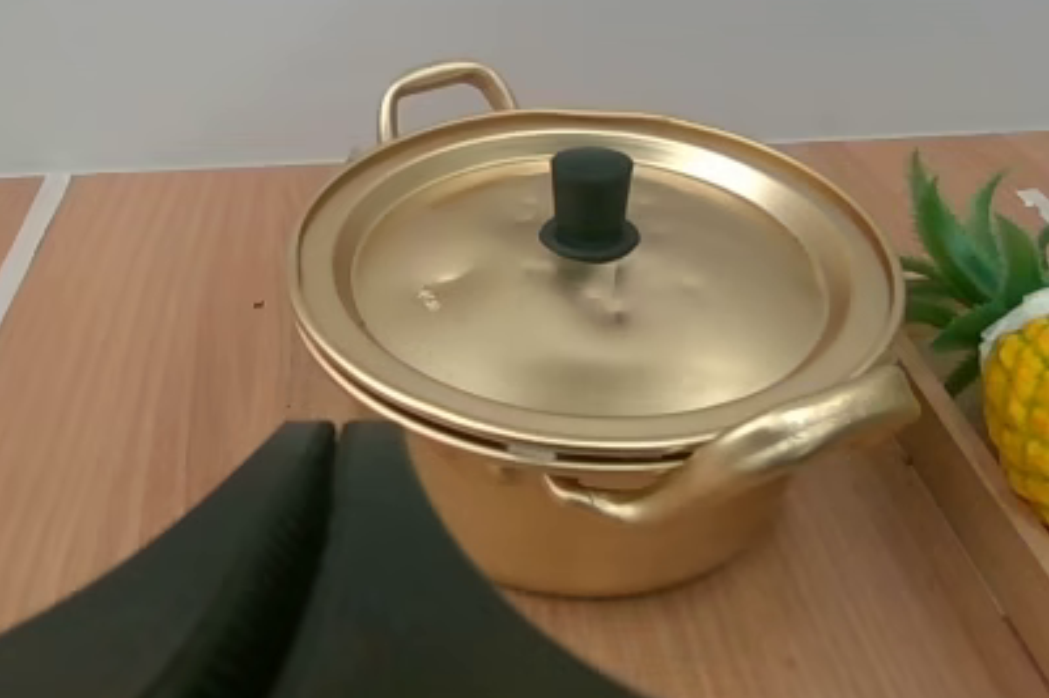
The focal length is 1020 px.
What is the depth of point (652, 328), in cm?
25.8
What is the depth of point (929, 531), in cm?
29.3
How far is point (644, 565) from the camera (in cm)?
26.0
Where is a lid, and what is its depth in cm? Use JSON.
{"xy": [579, 281], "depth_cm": 27.1}
